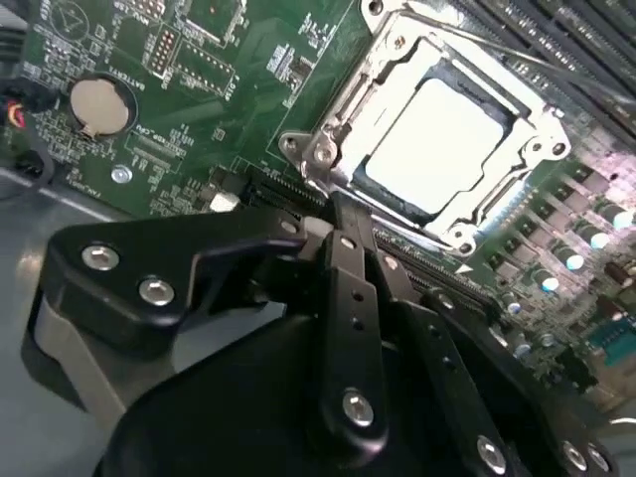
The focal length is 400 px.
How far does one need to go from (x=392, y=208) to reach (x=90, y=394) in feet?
0.428

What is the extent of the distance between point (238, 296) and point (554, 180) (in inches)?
5.70

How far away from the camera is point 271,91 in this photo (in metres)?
0.147

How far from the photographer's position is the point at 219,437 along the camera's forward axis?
58mm

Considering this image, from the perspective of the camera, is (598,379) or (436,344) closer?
(436,344)

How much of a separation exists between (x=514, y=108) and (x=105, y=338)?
0.152 m

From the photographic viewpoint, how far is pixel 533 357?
0.743 ft

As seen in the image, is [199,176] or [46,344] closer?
[46,344]

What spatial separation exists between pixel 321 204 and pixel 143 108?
0.260 feet

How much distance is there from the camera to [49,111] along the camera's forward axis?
14.7 cm

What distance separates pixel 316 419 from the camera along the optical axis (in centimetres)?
6.2

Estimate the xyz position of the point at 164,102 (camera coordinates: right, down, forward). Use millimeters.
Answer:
(-57, -50, 147)

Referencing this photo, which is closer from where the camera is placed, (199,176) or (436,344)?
(436,344)

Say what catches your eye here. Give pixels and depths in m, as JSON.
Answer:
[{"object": "cpu", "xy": [437, 137], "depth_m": 0.150}]

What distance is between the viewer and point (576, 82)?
14.7 centimetres

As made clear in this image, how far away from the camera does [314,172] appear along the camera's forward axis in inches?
6.28

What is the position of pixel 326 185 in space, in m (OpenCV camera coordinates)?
(0.004, -0.021, 0.163)

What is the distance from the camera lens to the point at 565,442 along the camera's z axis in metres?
0.081
